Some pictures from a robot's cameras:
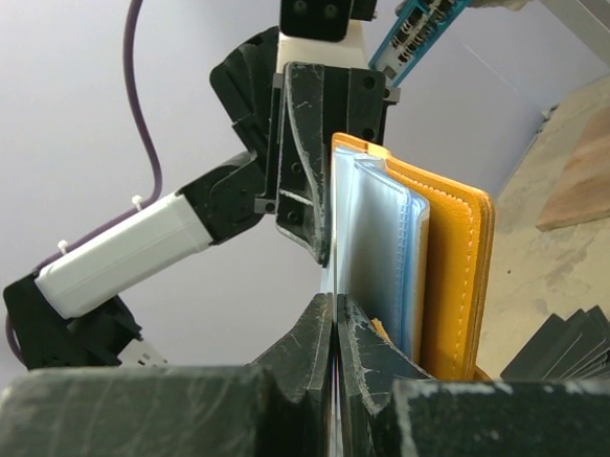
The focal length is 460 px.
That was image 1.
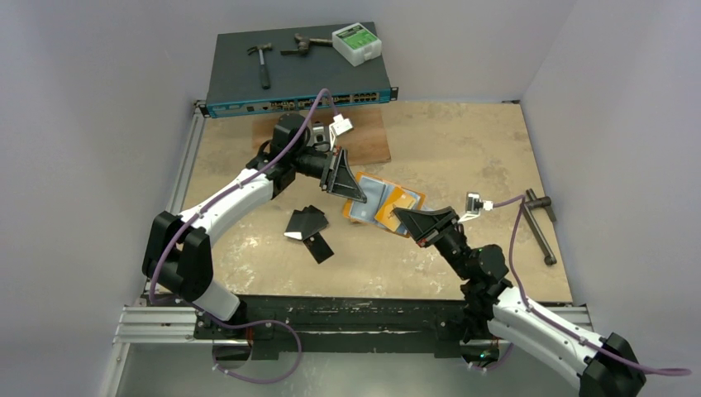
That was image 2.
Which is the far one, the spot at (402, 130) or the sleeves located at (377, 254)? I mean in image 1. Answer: The spot at (402, 130)
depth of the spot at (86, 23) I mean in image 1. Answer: 0.777 m
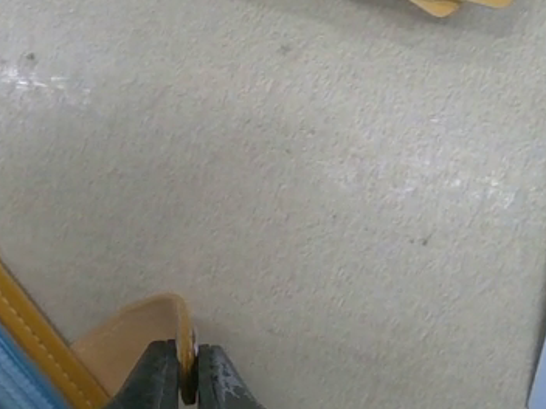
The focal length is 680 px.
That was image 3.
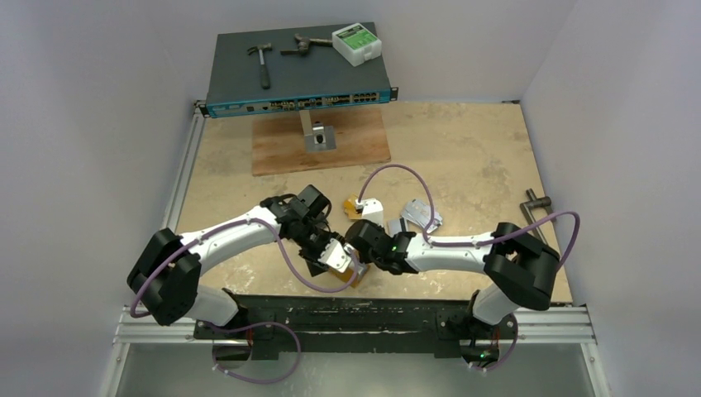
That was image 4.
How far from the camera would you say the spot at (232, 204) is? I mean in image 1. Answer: 0.378 m
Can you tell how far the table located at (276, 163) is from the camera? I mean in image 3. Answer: 0.163 m
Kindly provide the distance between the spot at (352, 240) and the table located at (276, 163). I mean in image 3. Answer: 0.026 m
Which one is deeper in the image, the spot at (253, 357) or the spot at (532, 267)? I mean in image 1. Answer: The spot at (253, 357)
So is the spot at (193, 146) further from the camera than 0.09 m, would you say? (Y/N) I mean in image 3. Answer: Y
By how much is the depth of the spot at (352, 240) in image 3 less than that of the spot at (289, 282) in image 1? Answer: 0.653 m
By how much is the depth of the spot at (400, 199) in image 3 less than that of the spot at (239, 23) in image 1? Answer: 0.662 m
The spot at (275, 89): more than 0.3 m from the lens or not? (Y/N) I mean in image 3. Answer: N
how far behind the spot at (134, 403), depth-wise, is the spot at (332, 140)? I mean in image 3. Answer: 0.064 m
